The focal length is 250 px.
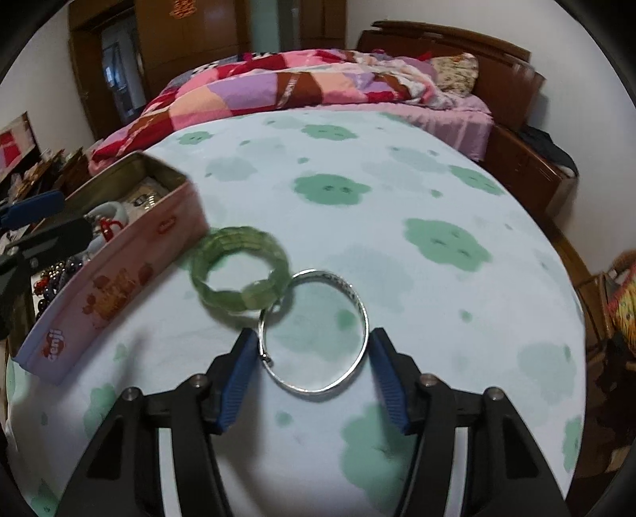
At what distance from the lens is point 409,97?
2.800 feet

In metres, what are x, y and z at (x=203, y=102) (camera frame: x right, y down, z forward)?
(-0.370, -0.583, 0.633)

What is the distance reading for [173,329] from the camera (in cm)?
12.9

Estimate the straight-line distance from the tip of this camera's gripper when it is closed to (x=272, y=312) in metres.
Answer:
0.028

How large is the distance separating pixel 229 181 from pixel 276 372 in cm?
18.1

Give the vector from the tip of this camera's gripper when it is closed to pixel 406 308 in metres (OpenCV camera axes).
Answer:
(0.055, -0.015, 0.005)

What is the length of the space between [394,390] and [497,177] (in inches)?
60.97

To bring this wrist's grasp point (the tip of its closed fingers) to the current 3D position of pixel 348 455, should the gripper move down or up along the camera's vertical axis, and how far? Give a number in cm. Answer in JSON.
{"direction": "down", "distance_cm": 4.9}

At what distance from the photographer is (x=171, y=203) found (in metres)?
0.138

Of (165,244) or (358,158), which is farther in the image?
(358,158)

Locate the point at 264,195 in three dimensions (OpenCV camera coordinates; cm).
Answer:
(-3.9, -6.5, 20.0)

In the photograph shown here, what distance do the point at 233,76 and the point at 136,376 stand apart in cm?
111.1

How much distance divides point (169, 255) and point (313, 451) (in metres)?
0.156

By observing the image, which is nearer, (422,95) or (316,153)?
(316,153)

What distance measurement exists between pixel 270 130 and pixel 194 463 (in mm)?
331

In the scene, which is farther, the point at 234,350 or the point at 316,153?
the point at 316,153

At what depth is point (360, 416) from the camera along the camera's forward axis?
0.331ft

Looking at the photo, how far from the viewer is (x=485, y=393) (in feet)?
0.200

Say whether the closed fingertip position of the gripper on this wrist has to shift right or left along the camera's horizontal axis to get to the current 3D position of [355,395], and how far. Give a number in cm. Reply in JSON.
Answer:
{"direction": "right", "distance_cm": 2.1}

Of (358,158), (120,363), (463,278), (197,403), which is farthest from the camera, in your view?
(358,158)

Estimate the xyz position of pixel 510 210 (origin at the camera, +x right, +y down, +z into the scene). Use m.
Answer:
(0.204, -0.062, 0.180)

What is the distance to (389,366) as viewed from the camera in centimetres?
8.6

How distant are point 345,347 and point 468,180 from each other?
21.9cm

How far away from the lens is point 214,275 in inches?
6.04

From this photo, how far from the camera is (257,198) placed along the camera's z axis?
0.198m

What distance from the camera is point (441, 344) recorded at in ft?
0.389

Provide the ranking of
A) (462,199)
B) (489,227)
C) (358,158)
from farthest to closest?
(358,158)
(462,199)
(489,227)
